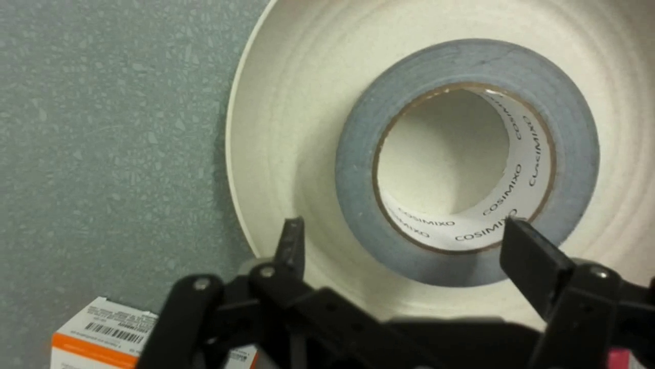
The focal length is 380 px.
The surface at (x=415, y=76) appears at a camera distance of 0.149 m.
The camera is separated from the surface at (x=346, y=87) by 0.220 m.
From the lens, the surface at (x=635, y=260) is about 0.212 m away.
The photo places the surface at (x=21, y=32) at a depth of 0.235 m.
The range offset of the surface at (x=609, y=147) beyond the surface at (x=549, y=300) is 0.088 m.
Along the camera's viewing axis, the surface at (x=186, y=142) is 0.244 m out.
The distance from the surface at (x=635, y=260) to the surface at (x=549, y=300) is 0.130 m.
